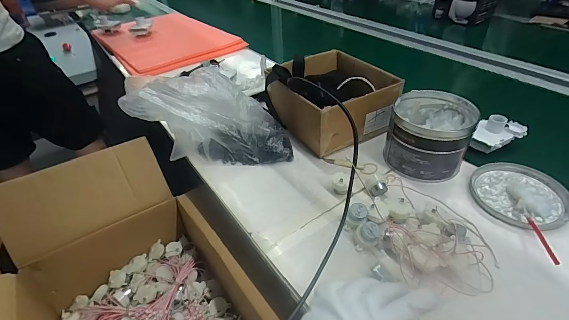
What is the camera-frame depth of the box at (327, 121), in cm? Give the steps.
Edge pixels: (287, 129), (403, 79)
Real span across the line of sight ≈ 25.7 cm
Span in pixels = sqrt((403 - 287)^2 + (129 - 79)^2) = 126 px
Focal length ≈ 300 px
Depth = focal length * real span / span in pixels = 300 * 25.7 / 126 = 61.2 cm
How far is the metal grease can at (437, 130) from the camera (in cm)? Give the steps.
Edge pixels: (387, 129), (475, 129)
Real span across the line of sight ≈ 14.8 cm
Span in pixels = 475 - 387 = 88 px
Depth = focal length * real span / span in pixels = 300 * 14.8 / 88 = 50.5 cm
